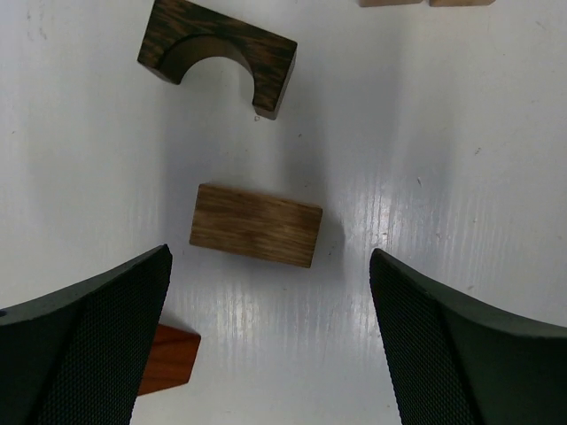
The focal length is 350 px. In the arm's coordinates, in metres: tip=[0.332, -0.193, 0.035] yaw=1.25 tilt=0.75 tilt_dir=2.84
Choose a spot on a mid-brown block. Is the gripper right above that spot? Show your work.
Mid-brown block: at (235, 221)
Spot straight below the gripper: (270, 247)
Gap right in the image ≈ -0.016 m
Gap up in the image ≈ 0.011 m
Image right, in the arm's axes = (cos(yaw), sin(yaw)) = (cos(1.25), sin(1.25)) = (0.315, 0.949)
Image up, in the arm's axes = (-sin(yaw), cos(yaw)) = (-0.949, 0.315)
Move = gap right × image right + gap up × image up = -0.016 × (0.315, 0.949) + 0.011 × (-0.949, 0.315) = (-0.015, -0.012) m
New position = tip + move = (0.332, -0.193) + (-0.015, -0.012) = (0.317, -0.205) m
Length of the move = √((-0.015)² + (-0.012)²) = 0.019 m
Lined up (within 0.02 m)? 0.019 < 0.02, so yes
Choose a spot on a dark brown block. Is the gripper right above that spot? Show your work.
Dark brown block: at (186, 33)
Spot straight below the gripper: (270, 247)
Gap right in the image ≈ -0.033 m
Gap up in the image ≈ 0.090 m
Image right, in the arm's axes = (cos(yaw), sin(yaw)) = (cos(1.25), sin(1.25)) = (0.315, 0.949)
Image up, in the arm's axes = (-sin(yaw), cos(yaw)) = (-0.949, 0.315)
Move = gap right × image right + gap up × image up = -0.033 × (0.315, 0.949) + 0.090 × (-0.949, 0.315) = (-0.096, -0.003) m
New position = tip + move = (0.332, -0.193) + (-0.096, -0.003) = (0.236, -0.196) m
Length of the move = √((-0.096)² + (-0.003)²) = 0.096 m
Lined up (within 0.02 m)? 0.096 ≥ 0.02, so no
